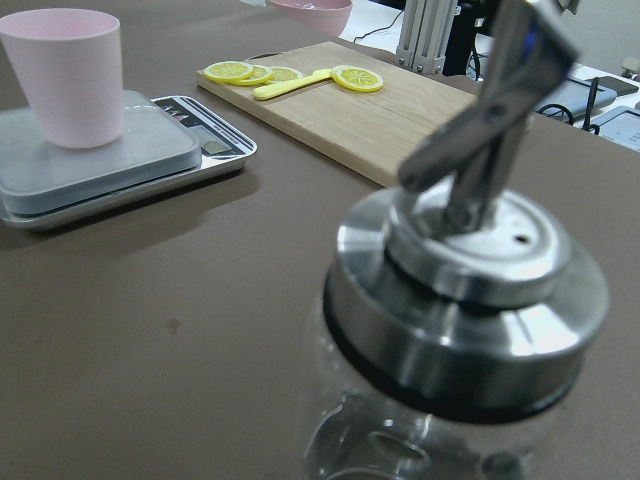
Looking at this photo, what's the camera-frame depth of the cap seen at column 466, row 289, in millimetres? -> 75
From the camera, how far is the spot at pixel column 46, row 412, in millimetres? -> 226
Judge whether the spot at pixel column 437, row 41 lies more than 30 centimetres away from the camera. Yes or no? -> Yes.
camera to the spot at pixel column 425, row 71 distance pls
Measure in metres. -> 0.647
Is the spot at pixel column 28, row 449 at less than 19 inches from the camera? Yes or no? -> Yes.
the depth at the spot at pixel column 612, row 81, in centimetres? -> 102.6
